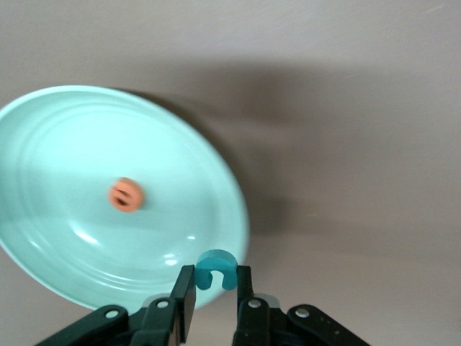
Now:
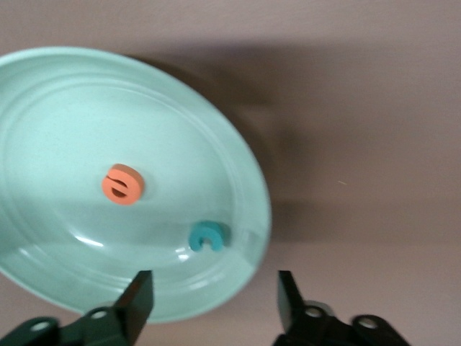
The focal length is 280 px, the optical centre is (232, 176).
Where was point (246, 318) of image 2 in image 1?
[219, 325]
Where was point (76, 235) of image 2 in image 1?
[79, 232]
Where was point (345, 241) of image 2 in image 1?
[312, 265]
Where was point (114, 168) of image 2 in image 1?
[119, 180]
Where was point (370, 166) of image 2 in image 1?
[336, 204]
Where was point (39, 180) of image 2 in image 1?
[55, 182]
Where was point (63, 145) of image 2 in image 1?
[80, 156]
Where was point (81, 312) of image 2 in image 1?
[74, 301]
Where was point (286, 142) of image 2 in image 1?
[267, 176]
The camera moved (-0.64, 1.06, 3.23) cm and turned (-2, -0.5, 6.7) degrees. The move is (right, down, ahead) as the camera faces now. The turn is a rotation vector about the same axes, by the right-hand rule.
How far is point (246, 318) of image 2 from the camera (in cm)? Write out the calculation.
Match in image 1: (219, 325)
Lens distortion: small
With the camera's turn undone = (219, 325) rotated by (2, 0.5, -6.7) degrees = (238, 313)
Shift in x = 238 − 246 = -8 px, too small to triangulate
Estimated depth ≈ 25.4 cm
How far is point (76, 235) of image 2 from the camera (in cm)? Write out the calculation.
Match in image 1: (79, 232)
Lens distortion: small
With the camera's turn undone = (79, 232) rotated by (2, 0.5, -6.7) degrees = (90, 239)
Shift in x = 90 − 76 = 14 px
Pixels from centre = 90 − 232 = -142 px
Depth = (focal length × move right − pixels from centre × move ahead) ÷ shift = (280 × (-0.64) − (-142) × 3.23) ÷ 14 = (-179.2 − (-458.66)) ÷ 14 = 279.46 ÷ 14 = 20.0 cm
